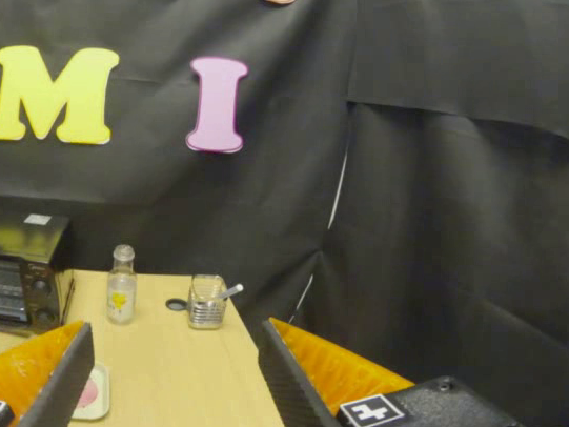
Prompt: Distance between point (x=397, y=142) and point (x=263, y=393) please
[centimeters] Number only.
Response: 78.5

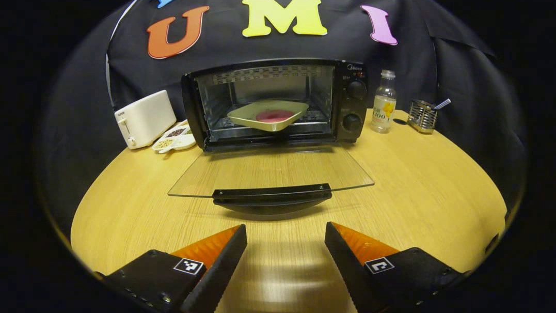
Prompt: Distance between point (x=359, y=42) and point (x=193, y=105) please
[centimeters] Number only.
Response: 70.4

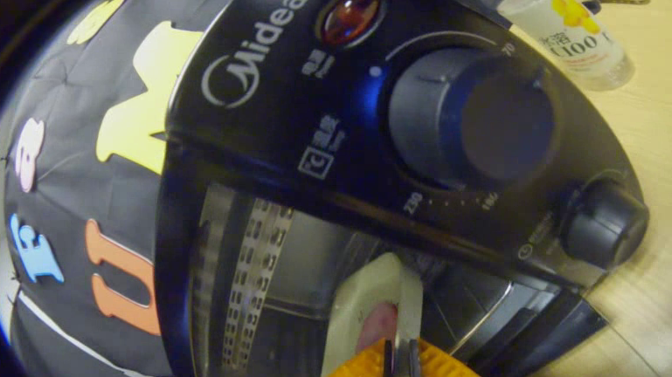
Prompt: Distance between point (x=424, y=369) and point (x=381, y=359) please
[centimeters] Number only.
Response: 2.2

